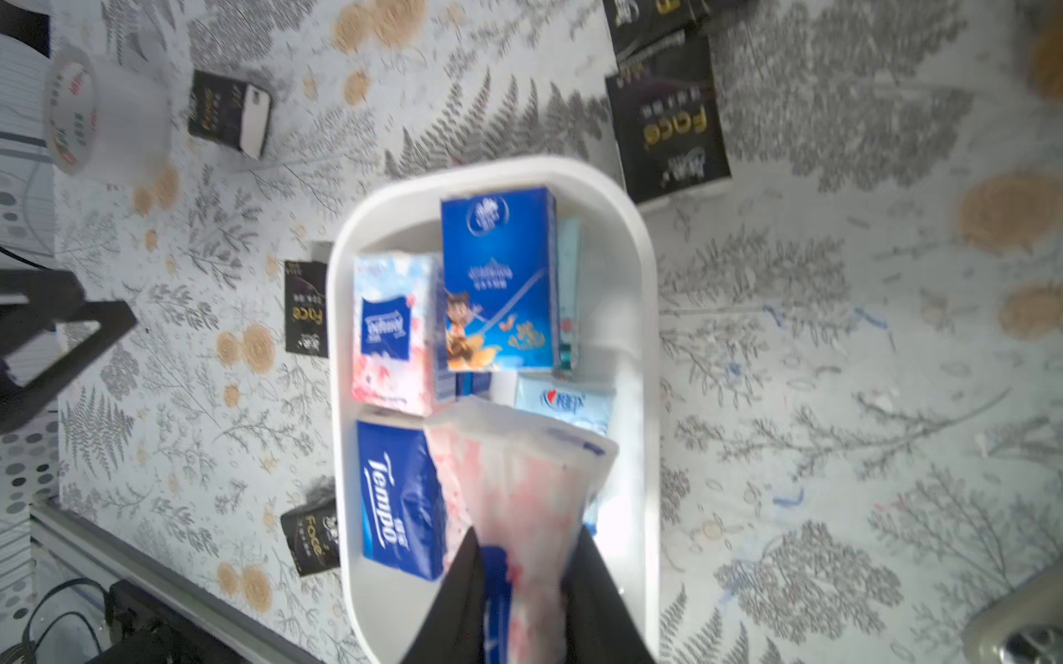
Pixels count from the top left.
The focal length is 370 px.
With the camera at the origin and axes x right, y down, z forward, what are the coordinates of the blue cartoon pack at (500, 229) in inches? (-0.4, -1.6, 6.3)
